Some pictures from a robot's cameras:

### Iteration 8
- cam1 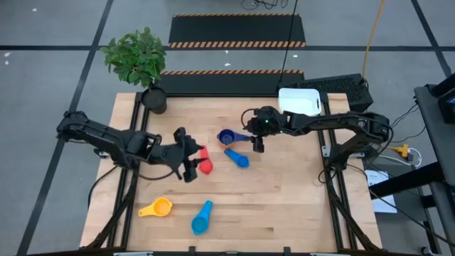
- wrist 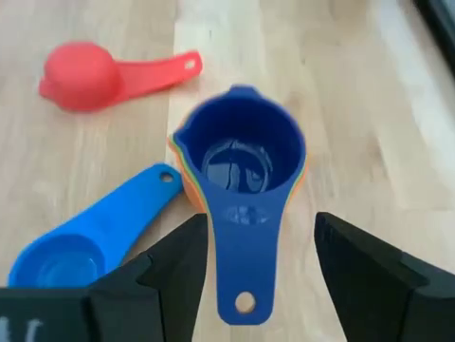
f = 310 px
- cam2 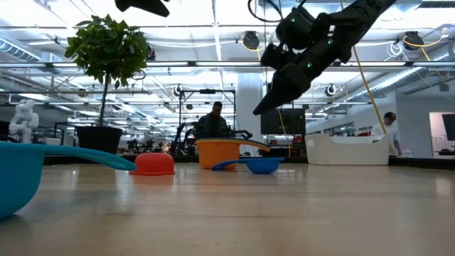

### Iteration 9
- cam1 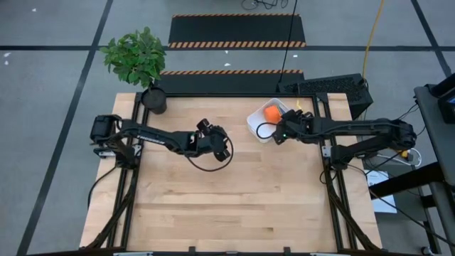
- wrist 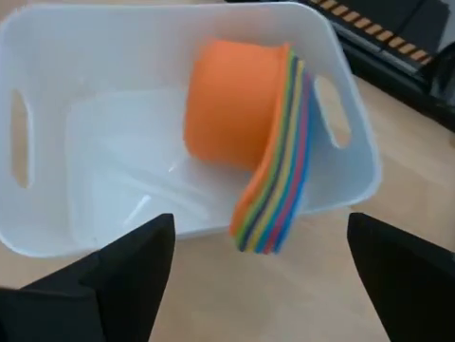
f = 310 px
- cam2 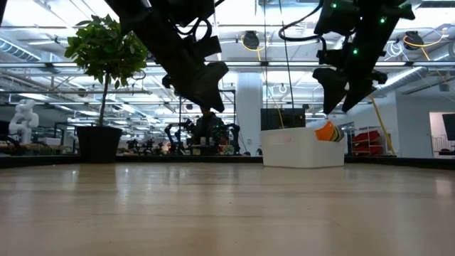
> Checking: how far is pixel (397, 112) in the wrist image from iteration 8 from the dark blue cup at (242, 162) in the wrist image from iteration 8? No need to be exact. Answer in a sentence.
The distance of pixel (397, 112) in the wrist image from iteration 8 from the dark blue cup at (242, 162) in the wrist image from iteration 8 is about 18 centimeters.
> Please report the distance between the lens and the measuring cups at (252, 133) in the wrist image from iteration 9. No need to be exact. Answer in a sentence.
From the look of it, the measuring cups at (252, 133) in the wrist image from iteration 9 is 18 centimeters from the camera.
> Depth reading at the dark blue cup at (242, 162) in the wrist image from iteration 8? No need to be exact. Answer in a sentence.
The distance from the camera to the dark blue cup at (242, 162) in the wrist image from iteration 8 comes out to 23 centimeters.
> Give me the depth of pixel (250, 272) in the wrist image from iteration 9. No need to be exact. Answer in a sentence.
The distance between the lens and pixel (250, 272) in the wrist image from iteration 9 is 22 centimeters.
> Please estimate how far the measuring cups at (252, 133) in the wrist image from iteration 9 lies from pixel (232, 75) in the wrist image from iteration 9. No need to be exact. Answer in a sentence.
distance from the measuring cups at (252, 133) in the wrist image from iteration 9 to pixel (232, 75) in the wrist image from iteration 9 is roughly 3 centimeters
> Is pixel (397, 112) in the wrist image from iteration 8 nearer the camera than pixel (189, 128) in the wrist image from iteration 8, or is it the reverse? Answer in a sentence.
Of pixel (397, 112) in the wrist image from iteration 8 and pixel (189, 128) in the wrist image from iteration 8, the one in front from the camera's view is pixel (189, 128) in the wrist image from iteration 8.
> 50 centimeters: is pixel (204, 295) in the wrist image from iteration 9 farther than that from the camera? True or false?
False.
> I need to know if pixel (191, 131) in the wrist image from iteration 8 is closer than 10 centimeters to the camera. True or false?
False.
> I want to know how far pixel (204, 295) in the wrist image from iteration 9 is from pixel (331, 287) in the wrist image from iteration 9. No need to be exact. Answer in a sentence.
The distance separating pixel (204, 295) in the wrist image from iteration 9 and pixel (331, 287) in the wrist image from iteration 9 is roughly 9 centimeters.
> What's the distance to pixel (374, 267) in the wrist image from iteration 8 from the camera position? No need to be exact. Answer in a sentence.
From the look of it, pixel (374, 267) in the wrist image from iteration 8 is 7 centimeters from the camera.
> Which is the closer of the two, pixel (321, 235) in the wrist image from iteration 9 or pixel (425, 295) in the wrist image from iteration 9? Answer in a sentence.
Of pixel (321, 235) in the wrist image from iteration 9 and pixel (425, 295) in the wrist image from iteration 9, the lower depth value goes to pixel (425, 295) in the wrist image from iteration 9.
